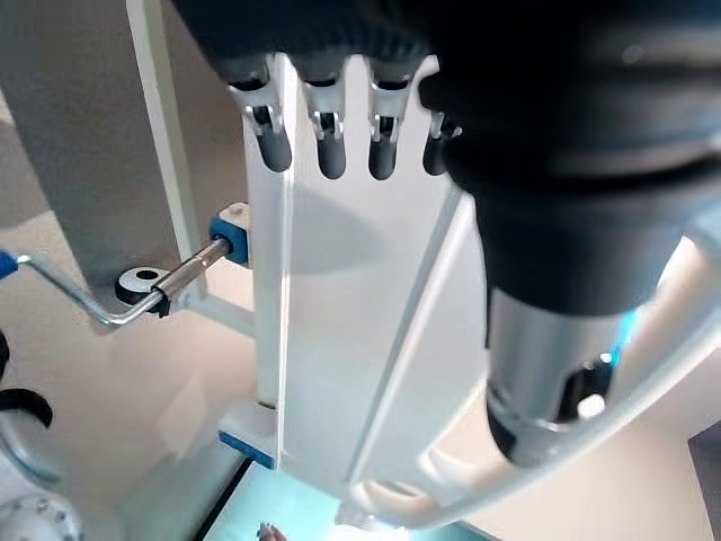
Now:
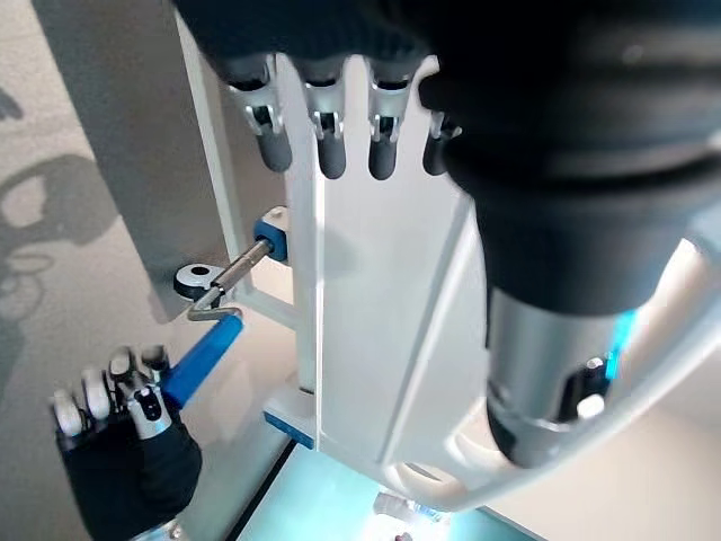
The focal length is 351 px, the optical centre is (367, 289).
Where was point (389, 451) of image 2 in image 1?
[358, 468]
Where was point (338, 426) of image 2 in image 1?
[302, 444]
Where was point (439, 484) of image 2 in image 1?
[410, 500]
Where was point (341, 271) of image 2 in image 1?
[311, 272]
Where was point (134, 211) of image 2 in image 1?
[69, 205]
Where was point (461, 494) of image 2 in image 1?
[433, 510]
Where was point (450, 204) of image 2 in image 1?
[435, 202]
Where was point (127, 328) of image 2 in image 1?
[58, 339]
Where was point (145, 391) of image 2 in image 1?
moved
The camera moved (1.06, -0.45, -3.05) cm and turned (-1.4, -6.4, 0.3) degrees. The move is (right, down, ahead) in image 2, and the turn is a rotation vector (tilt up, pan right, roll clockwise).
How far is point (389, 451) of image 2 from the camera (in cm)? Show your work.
In image 1: (358, 468)
Lens distortion: small
Without the rotation = (358, 468) rotated by (1.4, 6.4, -0.3) degrees = (398, 458)
Parallax in x = 398 - 389 = 9 px, too small to triangulate
Estimated depth ~ 50.6 cm
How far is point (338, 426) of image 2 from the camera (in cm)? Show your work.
In image 1: (302, 444)
Lens distortion: small
Without the rotation = (302, 444) rotated by (1.4, 6.4, -0.3) degrees = (343, 432)
Parallax in y = 432 - 426 = 6 px, too small to triangulate
Estimated depth ~ 53.9 cm
